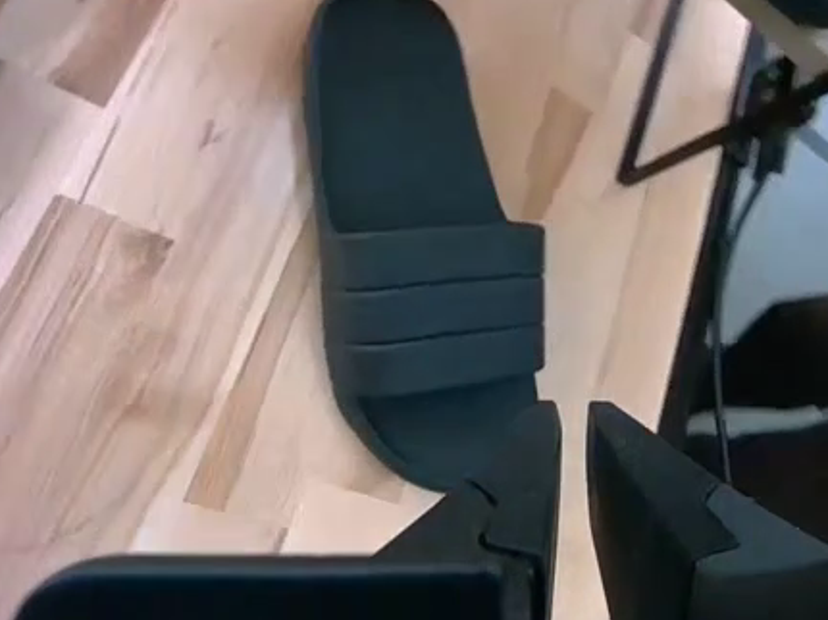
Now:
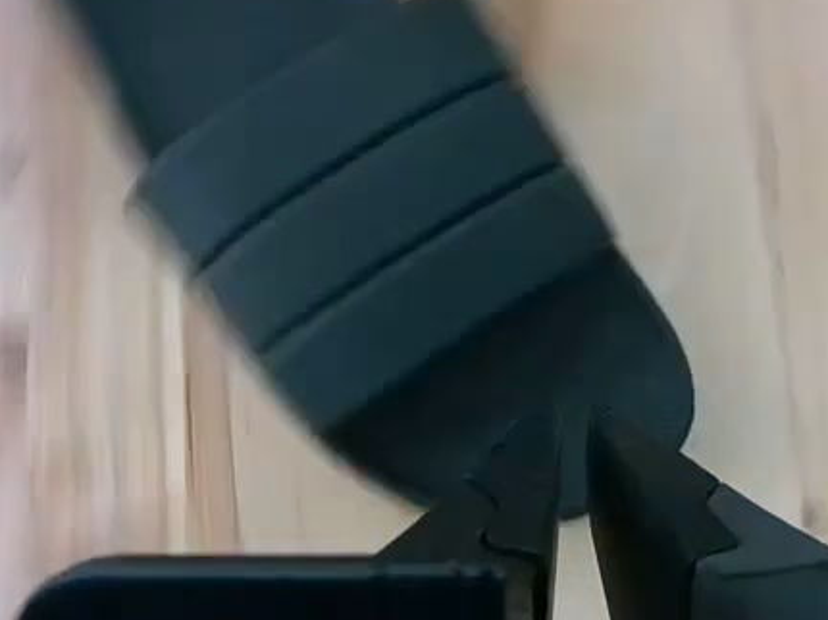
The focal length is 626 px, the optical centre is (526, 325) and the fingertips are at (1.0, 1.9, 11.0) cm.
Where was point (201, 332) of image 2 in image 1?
[284, 300]
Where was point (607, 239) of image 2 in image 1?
[539, 367]
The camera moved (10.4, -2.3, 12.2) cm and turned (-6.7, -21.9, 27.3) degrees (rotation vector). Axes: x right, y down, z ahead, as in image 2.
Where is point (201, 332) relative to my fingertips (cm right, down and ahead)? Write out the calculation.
Same point in image 1: (284, 300)
Lens distortion: small
With the camera's turn undone = (284, 300) rotated by (6.7, 21.9, -27.3) degrees = (523, 285)
Parallax in x = 523 - 201 = 322 px
Pixels from centre = 523 - 526 = -3 px
Depth = (focal length · move right - pixels from centre · move ahead) / parallax = (626 · 10.4 - (-3) · 12.2) / 322 = (6510.4 - (-36.6)) / 322 = 6547 / 322 = 20.3 cm
Right of the camera = (x - centre x) · depth / focal length = (201 - 526) · 20.3 / 626 = -10.5 cm
Down from the camera = (y - centre y) · depth / focal length = (332 - 325) · 20.3 / 626 = 0.2 cm
From the fingertips = (right, down, depth) - fingertips = (-10.5, 0.2, 20.3) - (1.0, 1.9, 11.0) = (-11.5, -1.7, 9.3) cm
Between the fingers? no
